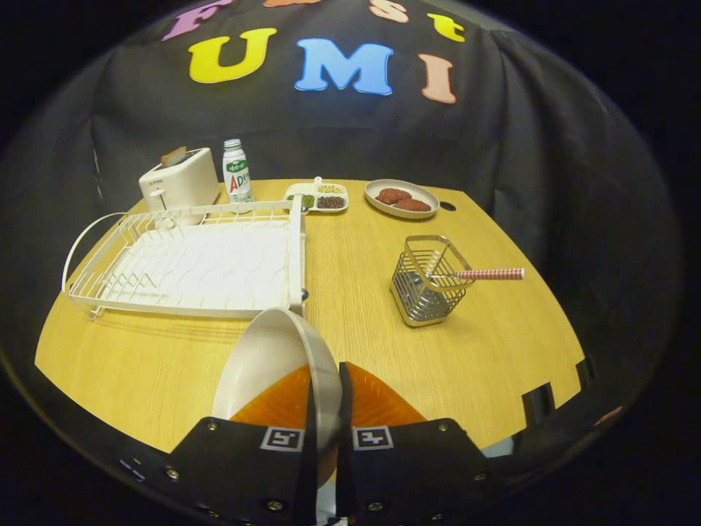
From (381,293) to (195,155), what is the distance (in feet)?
1.655

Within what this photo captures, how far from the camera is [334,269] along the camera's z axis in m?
0.377

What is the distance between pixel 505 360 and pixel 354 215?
0.432 metres

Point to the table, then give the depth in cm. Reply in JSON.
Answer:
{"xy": [356, 292], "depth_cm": 34.3}

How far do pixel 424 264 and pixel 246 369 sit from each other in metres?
0.281

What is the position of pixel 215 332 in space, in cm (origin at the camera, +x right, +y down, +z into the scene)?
(-17.1, 10.1, 25.7)

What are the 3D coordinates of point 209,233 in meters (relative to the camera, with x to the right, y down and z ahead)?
(-0.275, -0.070, 0.412)

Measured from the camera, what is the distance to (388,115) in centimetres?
71.8

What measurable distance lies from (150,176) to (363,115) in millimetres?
718

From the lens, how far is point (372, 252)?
0.421 meters

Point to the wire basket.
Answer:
(427, 281)

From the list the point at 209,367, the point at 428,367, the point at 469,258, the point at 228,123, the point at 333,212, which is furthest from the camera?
the point at 228,123

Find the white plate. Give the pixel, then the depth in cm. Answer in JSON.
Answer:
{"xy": [269, 358], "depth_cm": 19.7}

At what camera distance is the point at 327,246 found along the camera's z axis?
1.387 feet

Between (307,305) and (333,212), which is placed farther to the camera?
(333,212)

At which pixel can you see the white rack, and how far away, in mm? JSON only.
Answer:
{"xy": [188, 267], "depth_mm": 342}

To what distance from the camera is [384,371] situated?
24.8cm

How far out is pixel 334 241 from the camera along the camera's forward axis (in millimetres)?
437

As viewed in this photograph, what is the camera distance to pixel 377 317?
0.311 meters

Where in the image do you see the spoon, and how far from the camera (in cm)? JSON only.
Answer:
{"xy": [488, 275], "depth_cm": 22.2}

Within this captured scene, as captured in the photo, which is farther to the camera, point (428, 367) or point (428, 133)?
point (428, 133)

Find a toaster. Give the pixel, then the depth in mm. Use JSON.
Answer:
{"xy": [179, 183], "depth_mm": 350}

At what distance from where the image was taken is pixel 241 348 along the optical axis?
201mm
